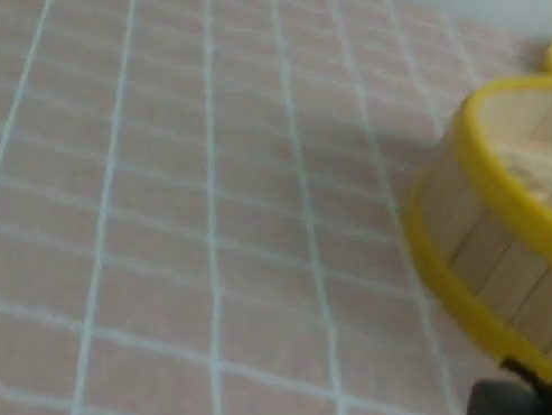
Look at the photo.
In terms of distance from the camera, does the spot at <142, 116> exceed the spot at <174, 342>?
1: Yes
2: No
1: Yes

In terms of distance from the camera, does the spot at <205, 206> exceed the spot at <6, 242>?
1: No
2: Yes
2: Yes

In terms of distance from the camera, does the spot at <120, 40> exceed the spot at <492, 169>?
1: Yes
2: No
1: Yes

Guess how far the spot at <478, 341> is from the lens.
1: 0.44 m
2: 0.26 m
1: 0.44 m

